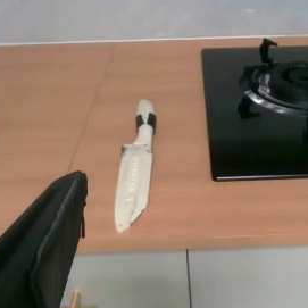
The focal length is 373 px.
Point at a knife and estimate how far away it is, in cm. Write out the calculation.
Pixel: (134, 172)
Endpoints: (120, 164), (151, 168)
Apparent span = √((151 - 120)² + (168 - 164)²) = 31 px
Actual span ≈ 4.2 cm
Distance from the camera = focal length · actual span / apparent span = 373 · 4.2 / 31 = 50.5 cm
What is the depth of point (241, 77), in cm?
65.4
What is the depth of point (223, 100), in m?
0.61
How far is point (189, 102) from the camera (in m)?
0.61
